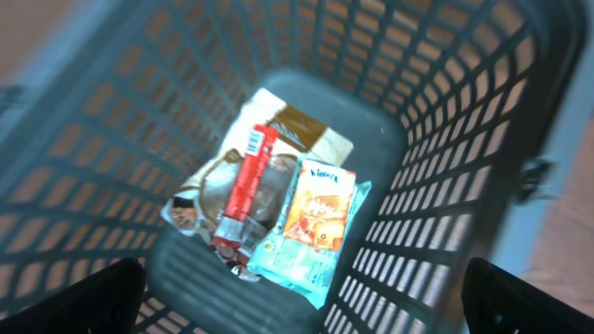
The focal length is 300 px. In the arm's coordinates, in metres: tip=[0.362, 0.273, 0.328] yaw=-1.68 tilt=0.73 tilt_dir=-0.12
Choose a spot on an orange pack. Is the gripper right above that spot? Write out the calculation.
Orange pack: pixel (316, 219)
Spot straight below the gripper: (295, 259)
Gap right in the picture ~ 0.019 m
Gap up in the picture ~ 0.035 m
Picture right, in the arm's axes = (cos(yaw), sin(yaw)) = (cos(-1.68), sin(-1.68)) = (-0.109, -0.994)
Picture up, in the arm's axes = (-sin(yaw), cos(yaw)) = (0.994, -0.109)
Move = gap right * picture right + gap up * picture up = 0.019 * (-0.109, -0.994) + 0.035 * (0.994, -0.109) = (0.033, -0.023) m
Goal = tip + move = (0.362, 0.273) + (0.033, -0.023) = (0.395, 0.250) m
Length of the move = sqrt(0.033**2 + (-0.023)**2) = 0.040 m
Lined up (within 0.02 m)? 0.040 >= 0.02, so no
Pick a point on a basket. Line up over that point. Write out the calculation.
Basket: pixel (432, 78)
Spot straight below the gripper: (295, 259)
Gap right in the picture ~ 0.145 m
Gap up in the picture ~ 0.186 m
Picture right, in the arm's axes = (cos(yaw), sin(yaw)) = (cos(-1.68), sin(-1.68)) = (-0.109, -0.994)
Picture up, in the arm's axes = (-sin(yaw), cos(yaw)) = (0.994, -0.109)
Move = gap right * picture right + gap up * picture up = 0.145 * (-0.109, -0.994) + 0.186 * (0.994, -0.109) = (0.169, -0.164) m
Goal = tip + move = (0.362, 0.273) + (0.169, -0.164) = (0.531, 0.109) m
Length of the move = sqrt(0.169**2 + (-0.164)**2) = 0.235 m
Already lined up (within 0.02 m)? 0.235 >= 0.02, so no
